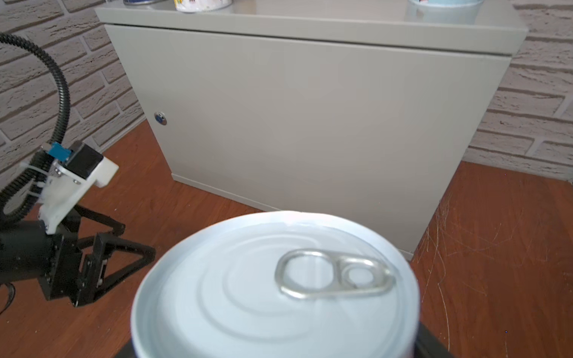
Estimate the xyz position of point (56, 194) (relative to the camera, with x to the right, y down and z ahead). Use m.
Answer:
(-0.247, 0.015, 0.268)

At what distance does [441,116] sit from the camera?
27.5 cm

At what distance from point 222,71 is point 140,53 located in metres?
0.15

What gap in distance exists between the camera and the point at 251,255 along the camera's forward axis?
8.8cm

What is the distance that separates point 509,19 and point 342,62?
146 mm

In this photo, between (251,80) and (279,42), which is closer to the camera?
(279,42)

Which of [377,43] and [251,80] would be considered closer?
[377,43]

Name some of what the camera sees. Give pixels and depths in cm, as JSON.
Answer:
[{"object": "lock", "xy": [160, 118], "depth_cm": 47.5}]

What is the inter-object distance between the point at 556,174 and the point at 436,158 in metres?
0.50

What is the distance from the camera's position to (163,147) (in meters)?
0.54

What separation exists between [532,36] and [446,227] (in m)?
0.35

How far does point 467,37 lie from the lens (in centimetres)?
22.2

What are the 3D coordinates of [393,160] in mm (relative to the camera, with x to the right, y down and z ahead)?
(139, -24, 334)

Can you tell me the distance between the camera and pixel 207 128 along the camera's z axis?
0.44 meters

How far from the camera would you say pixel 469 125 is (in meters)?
0.27

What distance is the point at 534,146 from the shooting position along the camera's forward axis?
56.5 centimetres

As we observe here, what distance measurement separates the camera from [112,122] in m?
0.79

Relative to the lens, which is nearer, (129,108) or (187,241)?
(187,241)
